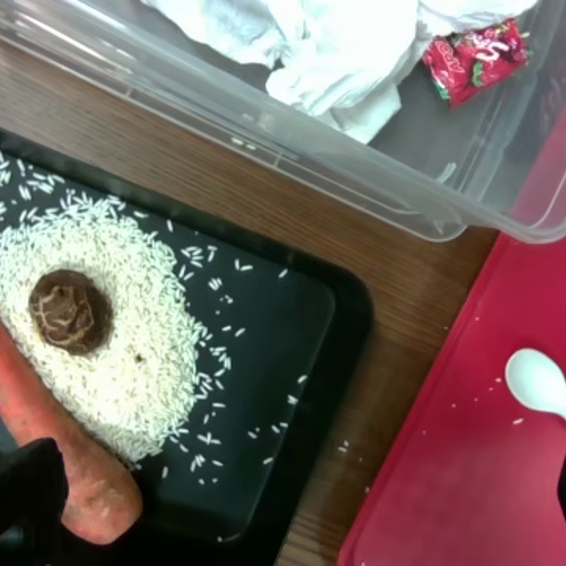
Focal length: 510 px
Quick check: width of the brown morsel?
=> Around 4.3 centimeters.
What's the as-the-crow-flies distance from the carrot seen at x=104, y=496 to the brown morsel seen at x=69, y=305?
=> Around 9.5 centimeters.
